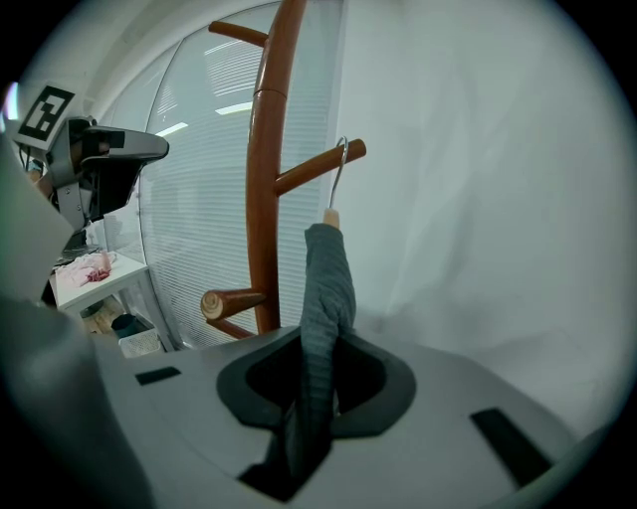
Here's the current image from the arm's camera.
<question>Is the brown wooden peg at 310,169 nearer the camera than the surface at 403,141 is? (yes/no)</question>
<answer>yes</answer>
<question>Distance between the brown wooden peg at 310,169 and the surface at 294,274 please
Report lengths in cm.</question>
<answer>roughly 45.8 centimeters</answer>
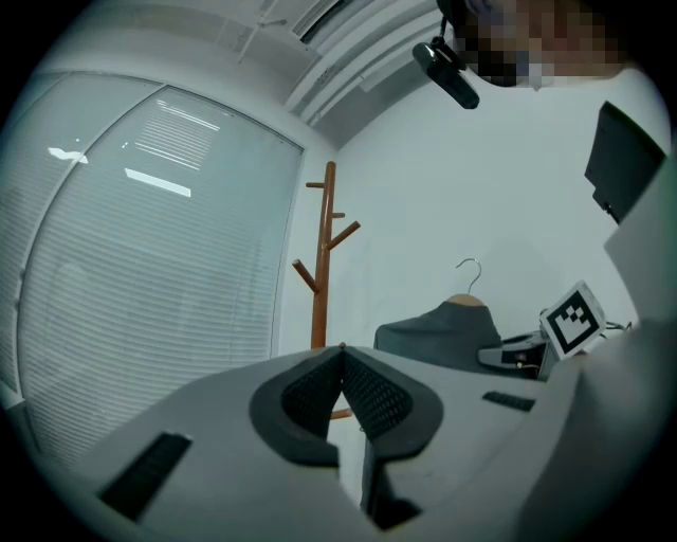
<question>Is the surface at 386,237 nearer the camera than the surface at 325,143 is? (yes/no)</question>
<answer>yes</answer>
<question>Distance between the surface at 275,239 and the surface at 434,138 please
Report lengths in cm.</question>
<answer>roughly 91.4 centimeters</answer>
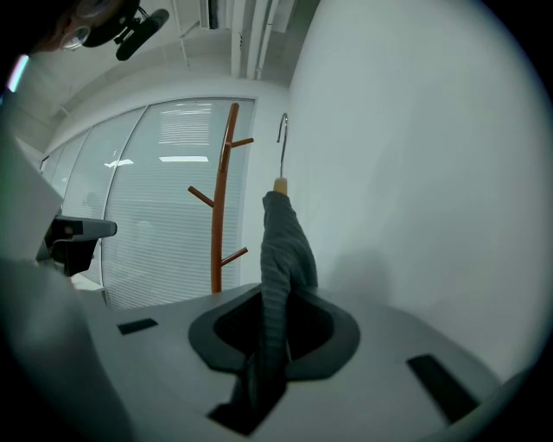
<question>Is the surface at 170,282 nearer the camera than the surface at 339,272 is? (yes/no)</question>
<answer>no</answer>
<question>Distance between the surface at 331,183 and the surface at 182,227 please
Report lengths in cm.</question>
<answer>roughly 75.4 centimeters</answer>
